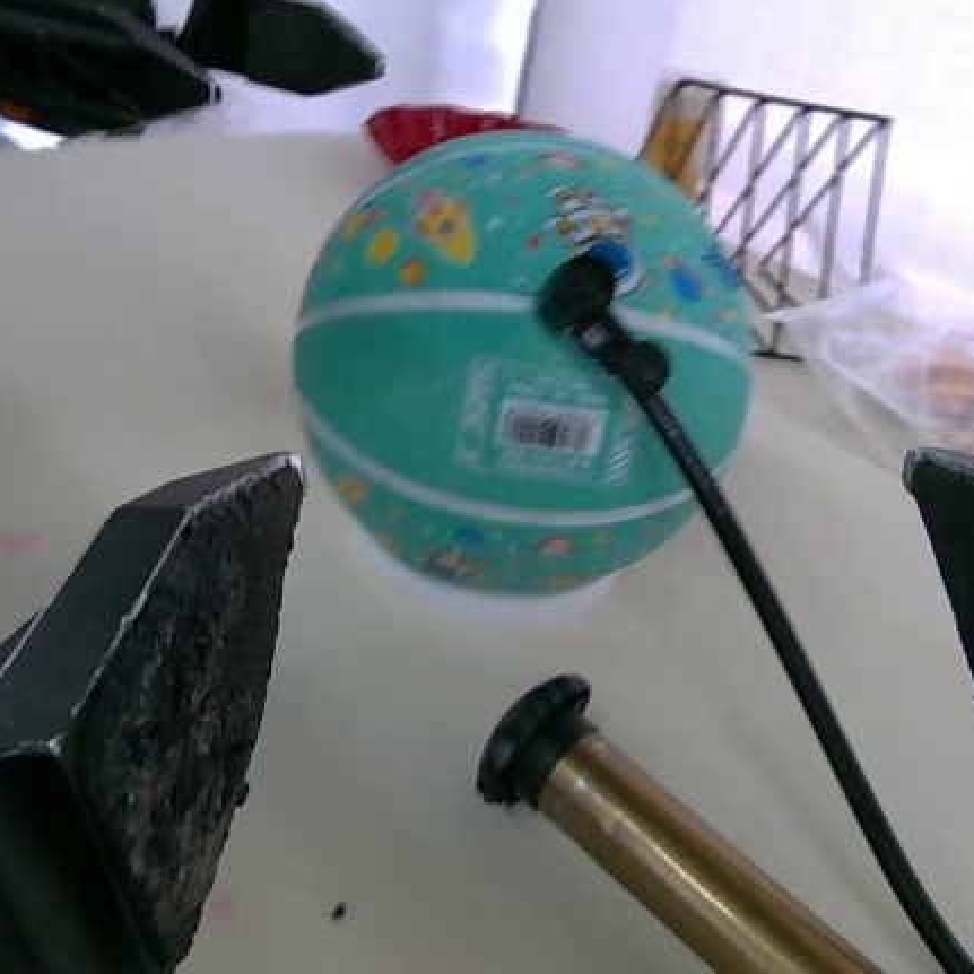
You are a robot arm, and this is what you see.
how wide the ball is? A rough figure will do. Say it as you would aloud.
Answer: sixteen centimetres
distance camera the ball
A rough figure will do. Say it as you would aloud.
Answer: twenty-eight centimetres
